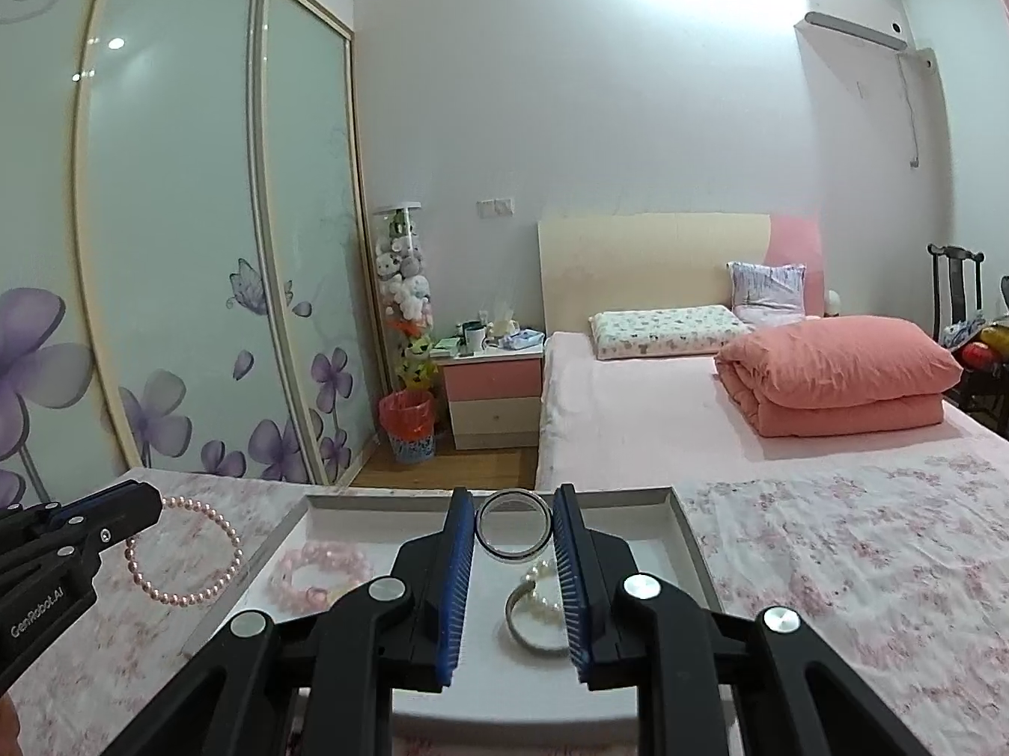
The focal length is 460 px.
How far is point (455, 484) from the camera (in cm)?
188.2
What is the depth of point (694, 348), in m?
1.722
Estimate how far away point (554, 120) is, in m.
1.970
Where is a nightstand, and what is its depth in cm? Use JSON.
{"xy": [492, 389], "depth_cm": 203.9}
